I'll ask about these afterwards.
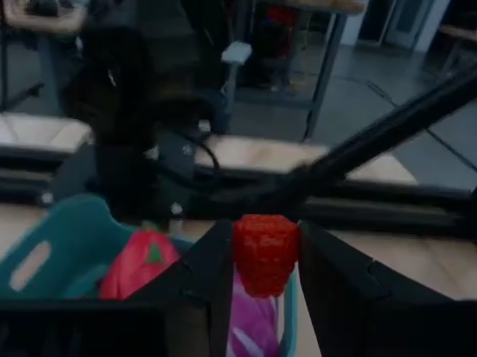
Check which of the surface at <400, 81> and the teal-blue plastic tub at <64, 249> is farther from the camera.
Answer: Between the surface at <400, 81> and the teal-blue plastic tub at <64, 249>, the greater distance from the camera belongs to the surface at <400, 81>.
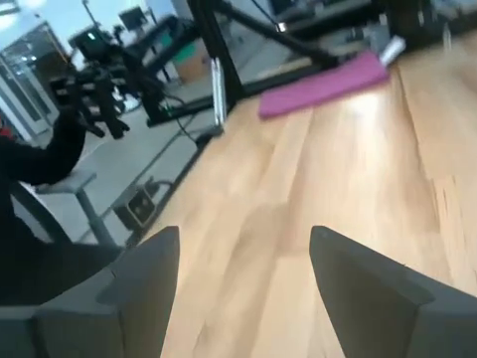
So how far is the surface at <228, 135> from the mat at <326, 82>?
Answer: The Euclidean distance from the surface at <228, 135> to the mat at <326, 82> measures 21.0 centimeters.
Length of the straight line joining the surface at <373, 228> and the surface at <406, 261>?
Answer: The 3D distance between the surface at <373, 228> and the surface at <406, 261> comes to 4.3 centimeters.
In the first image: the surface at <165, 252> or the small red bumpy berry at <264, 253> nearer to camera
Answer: Measured from the camera, the closer of the surface at <165, 252> and the small red bumpy berry at <264, 253> is the small red bumpy berry at <264, 253>.
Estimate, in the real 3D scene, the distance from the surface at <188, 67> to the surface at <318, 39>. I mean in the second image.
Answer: Between the surface at <188, 67> and the surface at <318, 39>, the distance is 424.4 centimeters.
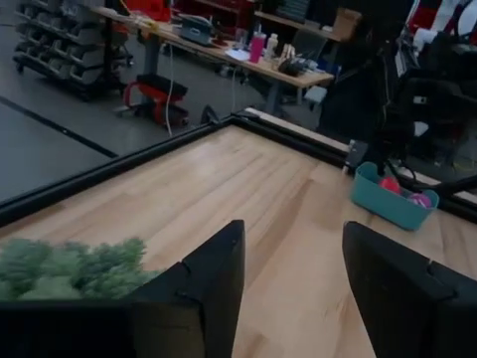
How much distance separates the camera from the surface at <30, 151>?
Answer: Measured from the camera, the surface at <30, 151> is 212.5 centimeters away.
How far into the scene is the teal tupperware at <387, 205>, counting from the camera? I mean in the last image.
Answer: The distance between the camera and the teal tupperware at <387, 205> comes out to 57.0 centimeters.
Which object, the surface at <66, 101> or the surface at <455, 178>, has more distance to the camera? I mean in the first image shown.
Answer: Between the surface at <66, 101> and the surface at <455, 178>, the object deeper in the scene is the surface at <455, 178>.
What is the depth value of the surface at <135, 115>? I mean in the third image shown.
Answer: The camera is separated from the surface at <135, 115> by 302.3 centimeters.
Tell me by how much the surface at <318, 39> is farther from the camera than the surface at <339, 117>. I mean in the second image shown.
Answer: Along the depth axis, the surface at <318, 39> lies beyond the surface at <339, 117> by 42.5 centimeters.
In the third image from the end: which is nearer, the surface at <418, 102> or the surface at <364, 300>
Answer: Checking the surface at <418, 102> against the surface at <364, 300>, the one with less depth is the surface at <364, 300>.
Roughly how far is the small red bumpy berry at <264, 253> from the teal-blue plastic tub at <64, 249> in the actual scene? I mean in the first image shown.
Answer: Between the small red bumpy berry at <264, 253> and the teal-blue plastic tub at <64, 249>, the distance is 17.1 centimeters.
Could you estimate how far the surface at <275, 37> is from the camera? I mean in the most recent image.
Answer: The image puts the surface at <275, 37> at a depth of 228.4 centimeters.
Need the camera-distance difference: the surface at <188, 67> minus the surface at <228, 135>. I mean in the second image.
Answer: Depth-wise, the surface at <188, 67> exceeds the surface at <228, 135> by 422.6 centimeters.
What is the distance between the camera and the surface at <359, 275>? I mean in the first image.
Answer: From where the picture was taken, the surface at <359, 275> is about 6.7 centimeters away.
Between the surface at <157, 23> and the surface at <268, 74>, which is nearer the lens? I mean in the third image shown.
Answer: Measured from the camera, the closer of the surface at <268, 74> and the surface at <157, 23> is the surface at <268, 74>.
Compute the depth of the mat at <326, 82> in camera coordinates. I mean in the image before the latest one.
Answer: The camera is separated from the mat at <326, 82> by 61.6 centimeters.
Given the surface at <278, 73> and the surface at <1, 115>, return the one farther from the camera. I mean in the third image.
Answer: From the camera's viewpoint, the farther of the surface at <278, 73> and the surface at <1, 115> is the surface at <1, 115>.
